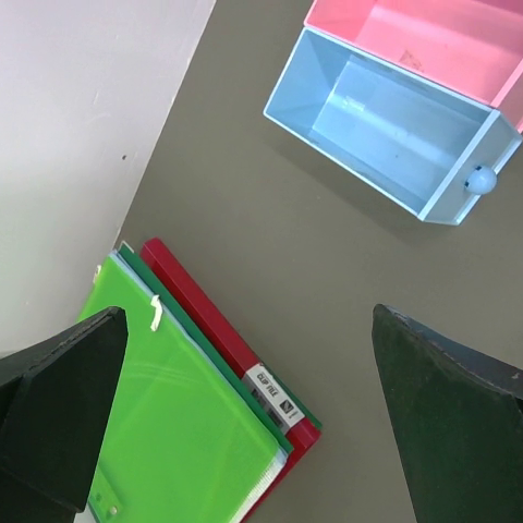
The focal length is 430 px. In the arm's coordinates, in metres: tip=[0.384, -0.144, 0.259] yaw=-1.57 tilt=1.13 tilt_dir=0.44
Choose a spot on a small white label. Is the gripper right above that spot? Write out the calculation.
Small white label: pixel (283, 411)
Going straight down, the gripper lands at: (458, 308)
Offset right in the image ≈ -0.157 m
Offset up in the image ≈ -0.100 m
Image right, in the arm's axes = (cos(yaw), sin(yaw)) = (cos(-1.57), sin(-1.57)) = (0.001, -1.000)
Image up, in the arm's axes = (-sin(yaw), cos(yaw)) = (1.000, 0.001)
Move = offset right × image right + offset up × image up = -0.157 × (0.001, -1.000) + (-0.100) × (1.000, 0.001) = (-0.100, 0.157) m
Goal = tip + move = (0.384, -0.144) + (-0.100, 0.157) = (0.284, 0.013) m
Length of the move = √((-0.100)² + 0.157²) = 0.186 m
Lined up (within 0.02 m)? 0.186 ≥ 0.02, so no
